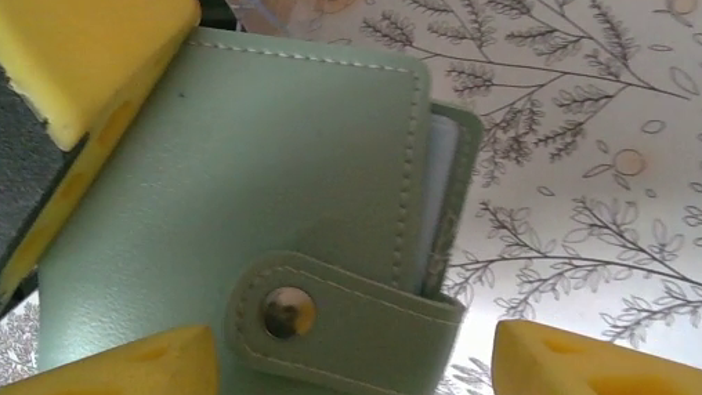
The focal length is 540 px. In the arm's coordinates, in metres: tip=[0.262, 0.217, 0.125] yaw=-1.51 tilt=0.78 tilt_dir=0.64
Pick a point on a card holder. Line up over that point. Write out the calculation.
Card holder: at (253, 212)
Going straight down, the gripper lands at: (355, 347)
Gap right in the image ≈ -0.013 m
Gap up in the image ≈ 0.023 m
Image right, in the arm's axes = (cos(yaw), sin(yaw)) = (cos(-1.51), sin(-1.51)) = (0.061, -0.998)
Image up, in the arm's axes = (-sin(yaw), cos(yaw)) = (0.998, 0.061)
Move = gap right · image right + gap up · image up = -0.013 · (0.061, -0.998) + 0.023 · (0.998, 0.061) = (0.022, 0.014) m
Target = tip + move = (0.262, 0.217) + (0.022, 0.014) = (0.284, 0.231) m
Length of the move = √(0.022² + 0.014²) = 0.026 m
Lined up before moving (within 0.02 m)? 0.026 ≥ 0.02, so no
